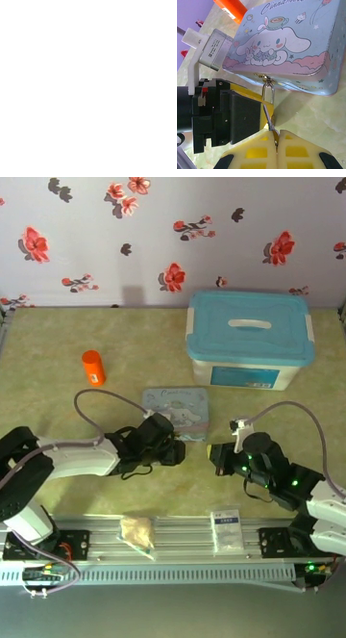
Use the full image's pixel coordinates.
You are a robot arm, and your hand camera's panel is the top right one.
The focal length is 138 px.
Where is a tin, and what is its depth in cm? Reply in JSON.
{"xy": [294, 42], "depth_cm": 16.2}
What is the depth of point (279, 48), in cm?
17.1
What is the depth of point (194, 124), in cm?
13.2
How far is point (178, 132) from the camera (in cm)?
15.3
